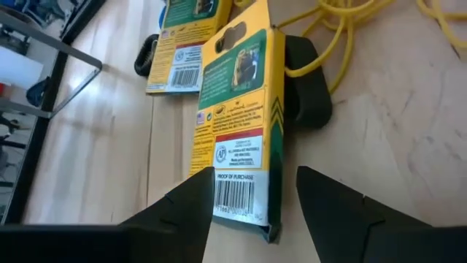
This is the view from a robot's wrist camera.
Work out how much the end effector should move sideways and vertically to point at the yellow-and-green crayon box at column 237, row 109.
Go 0.9 centimetres left and 2.4 centimetres up.

I'm aiming for the black clip: left or right from here?
Right for the black clip.

How far must I push the gripper forward so the fingertips line up with the black clip?
I'd say 1.8 centimetres.

If the end effector travels 5.2 centimetres straight along where it's pointed, does it stop short of the yellow-and-green crayon box?
Nope.

